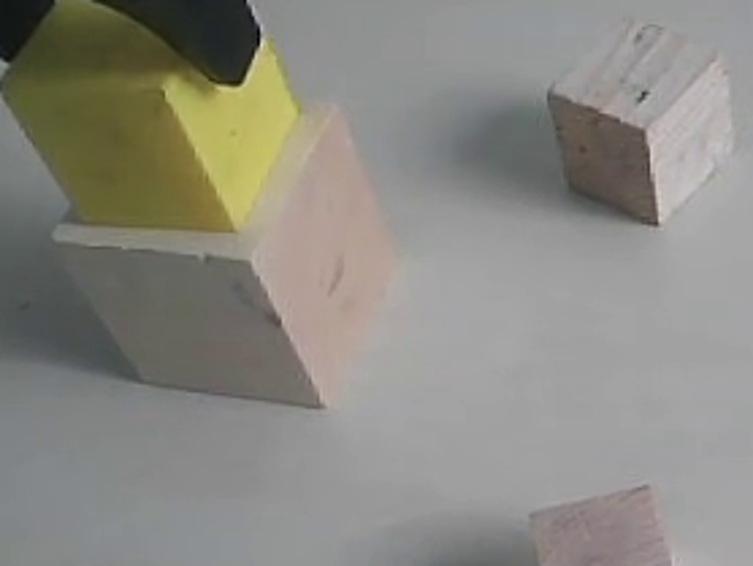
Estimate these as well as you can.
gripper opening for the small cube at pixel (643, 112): 7.8 centimetres
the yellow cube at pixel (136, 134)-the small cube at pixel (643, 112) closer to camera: the yellow cube
